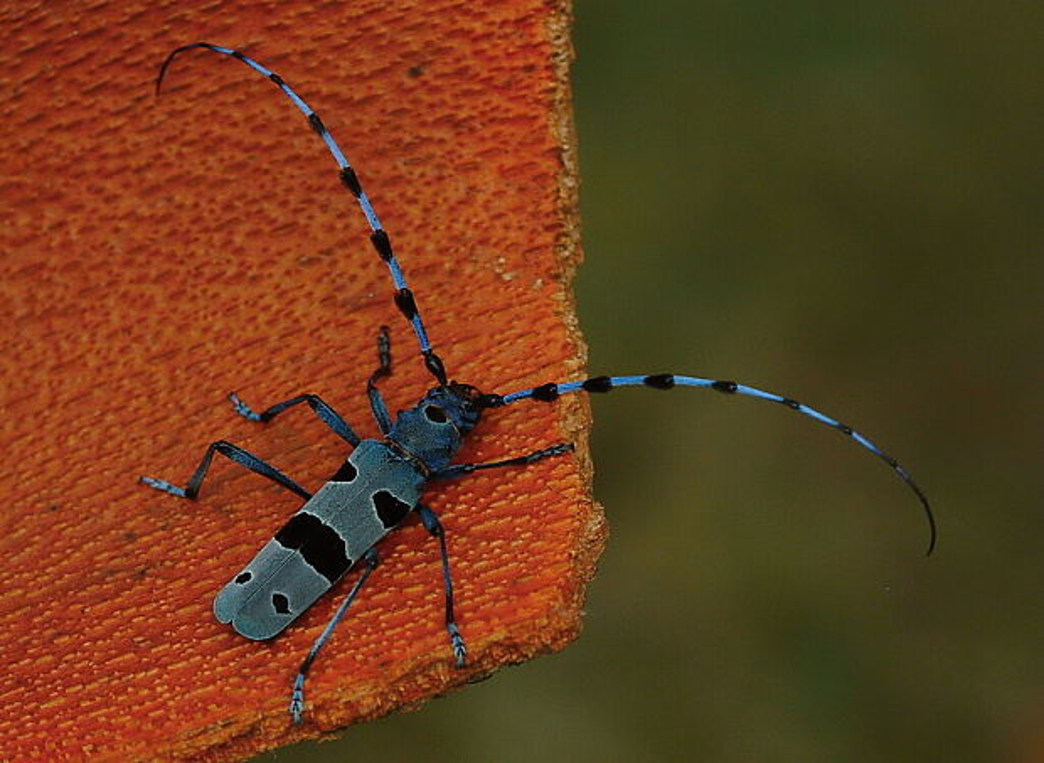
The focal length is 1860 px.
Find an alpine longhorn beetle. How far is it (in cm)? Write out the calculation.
Location: (389, 460)
Edges: (154, 487), (793, 400)
Size in pixels = √((793 - 154)² + (487 - 400)²) = 645 px
Actual size ≈ 5.2 cm
Distance = focal length · actual size / size in pixels = 1860 · 5.2 / 645 = 15.0 cm
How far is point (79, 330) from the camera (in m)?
0.147
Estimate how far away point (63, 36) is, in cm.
14.7
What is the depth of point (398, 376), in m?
0.147
